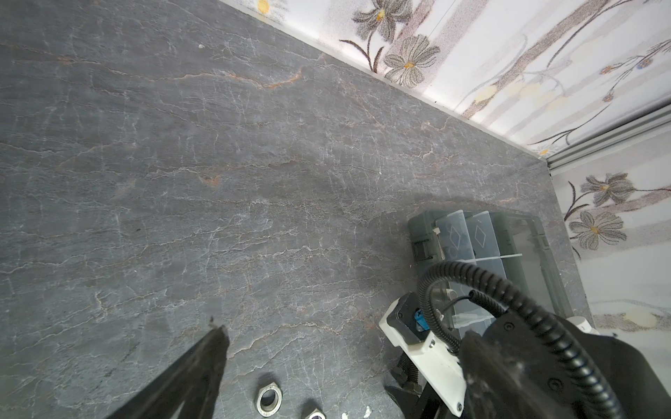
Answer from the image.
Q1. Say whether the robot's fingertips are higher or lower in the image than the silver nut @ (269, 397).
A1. In the image, the robot's fingertips appear higher than the silver nut @ (269, 397).

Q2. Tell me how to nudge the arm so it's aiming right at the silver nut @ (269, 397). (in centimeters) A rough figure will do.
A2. 7cm left and 17cm down to line up with the silver nut @ (269, 397).

